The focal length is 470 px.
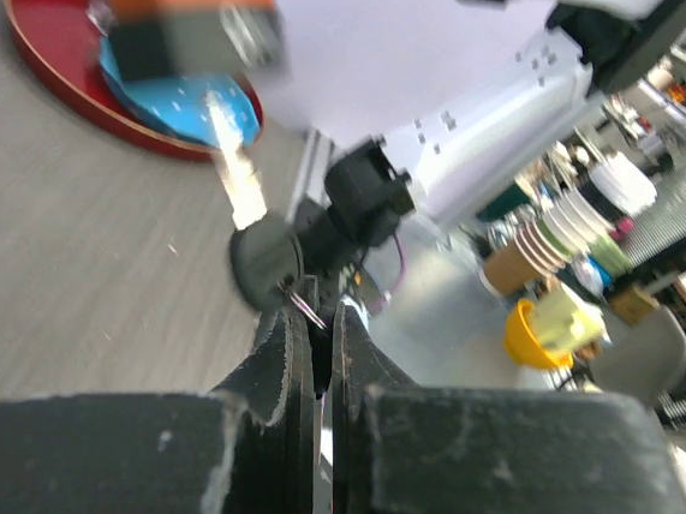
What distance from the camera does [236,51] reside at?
0.306 feet

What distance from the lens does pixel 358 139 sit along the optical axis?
2.538 ft

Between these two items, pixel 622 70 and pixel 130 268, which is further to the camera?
pixel 622 70

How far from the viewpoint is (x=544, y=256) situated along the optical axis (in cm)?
75.4

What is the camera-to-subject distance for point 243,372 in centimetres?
8.9

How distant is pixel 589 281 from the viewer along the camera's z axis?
3.67 metres

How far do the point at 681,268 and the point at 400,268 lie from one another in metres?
4.55

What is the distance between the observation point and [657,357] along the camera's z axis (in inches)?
76.39

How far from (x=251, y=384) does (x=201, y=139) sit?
0.47m

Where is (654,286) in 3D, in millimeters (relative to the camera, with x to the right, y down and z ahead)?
(2765, 262, 4220)

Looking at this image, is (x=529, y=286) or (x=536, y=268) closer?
(x=536, y=268)

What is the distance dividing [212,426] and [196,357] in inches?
14.01

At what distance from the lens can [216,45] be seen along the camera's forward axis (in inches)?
3.51

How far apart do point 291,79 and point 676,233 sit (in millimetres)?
4516

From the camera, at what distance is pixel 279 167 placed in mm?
633

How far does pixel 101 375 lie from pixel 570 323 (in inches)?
22.58

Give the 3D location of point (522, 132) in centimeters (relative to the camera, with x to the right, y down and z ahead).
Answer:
(26.7, -18.6, 70.8)

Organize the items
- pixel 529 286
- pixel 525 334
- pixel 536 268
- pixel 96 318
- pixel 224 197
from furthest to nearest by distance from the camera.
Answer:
pixel 529 286 > pixel 536 268 > pixel 525 334 > pixel 224 197 > pixel 96 318

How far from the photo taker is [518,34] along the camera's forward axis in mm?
656

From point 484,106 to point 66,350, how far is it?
0.39 m

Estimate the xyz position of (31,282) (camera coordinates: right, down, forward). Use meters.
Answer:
(-0.215, 0.018, 0.317)

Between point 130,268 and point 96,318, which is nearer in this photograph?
point 96,318

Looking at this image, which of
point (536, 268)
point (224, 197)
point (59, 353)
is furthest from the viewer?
point (536, 268)
